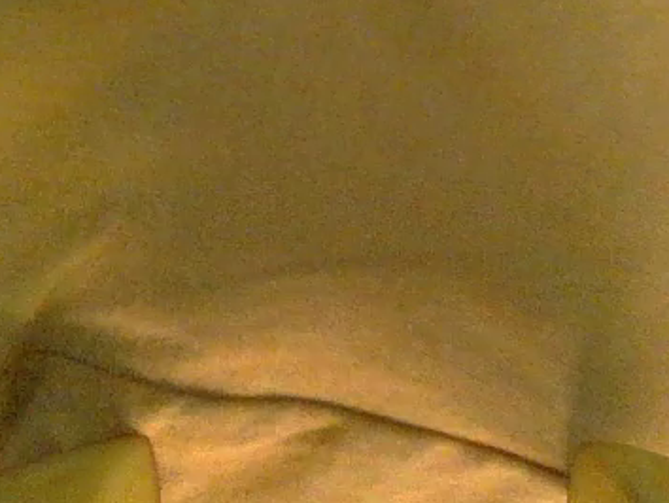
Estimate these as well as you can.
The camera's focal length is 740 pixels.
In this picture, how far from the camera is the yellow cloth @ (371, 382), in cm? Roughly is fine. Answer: 9 centimetres.
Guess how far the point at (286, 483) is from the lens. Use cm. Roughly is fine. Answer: 10 centimetres.
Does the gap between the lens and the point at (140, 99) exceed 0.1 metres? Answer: No.
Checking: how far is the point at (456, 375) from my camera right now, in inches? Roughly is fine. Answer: 4 inches.
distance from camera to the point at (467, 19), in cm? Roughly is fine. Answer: 8 centimetres.
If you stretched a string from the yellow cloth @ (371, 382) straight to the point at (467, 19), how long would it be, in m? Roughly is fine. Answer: 0.05 metres.
